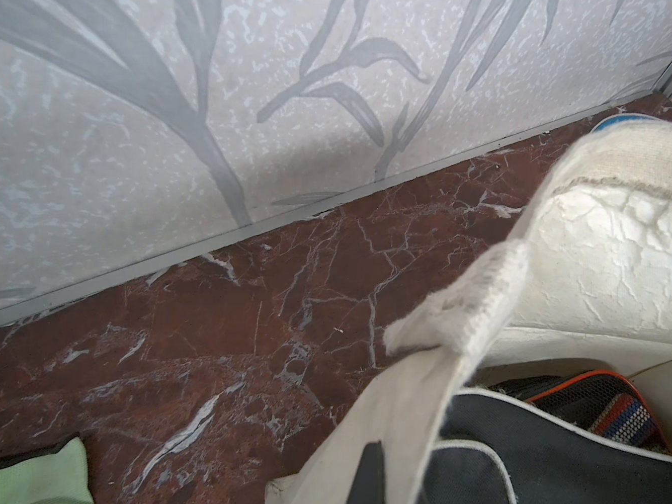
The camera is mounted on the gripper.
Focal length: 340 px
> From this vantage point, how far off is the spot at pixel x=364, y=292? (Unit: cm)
Depth: 40.7 centimeters.
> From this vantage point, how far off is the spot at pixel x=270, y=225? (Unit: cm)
Depth: 47.3 centimeters.
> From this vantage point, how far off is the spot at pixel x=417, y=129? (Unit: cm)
Depth: 47.3 centimeters.
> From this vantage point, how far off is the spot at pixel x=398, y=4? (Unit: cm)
Depth: 34.2 centimeters.
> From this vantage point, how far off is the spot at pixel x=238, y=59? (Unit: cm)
Depth: 33.5 centimeters.
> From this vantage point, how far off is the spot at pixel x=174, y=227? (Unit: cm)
Depth: 45.5 centimeters.
